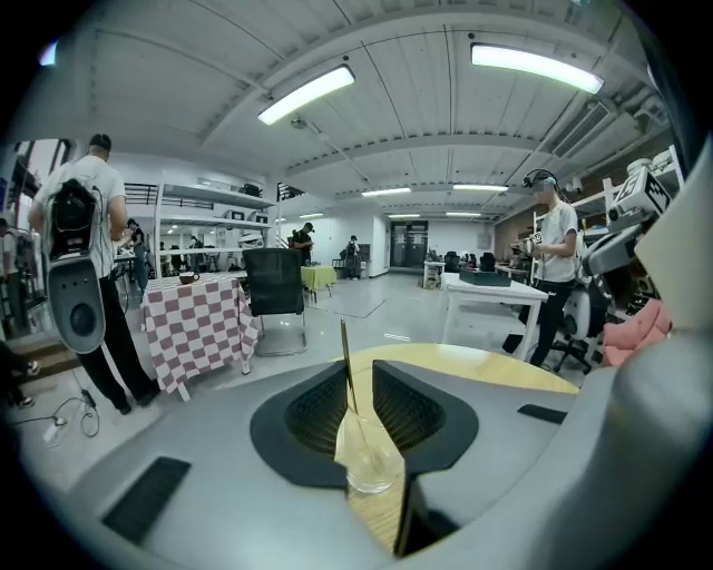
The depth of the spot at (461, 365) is 0.34 m.
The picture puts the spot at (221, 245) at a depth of 5.80 m.
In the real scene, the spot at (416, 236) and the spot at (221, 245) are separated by 7.83 m, point to point.
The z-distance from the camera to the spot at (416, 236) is 5.86 m.
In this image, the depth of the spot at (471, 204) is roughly 5.11 m.
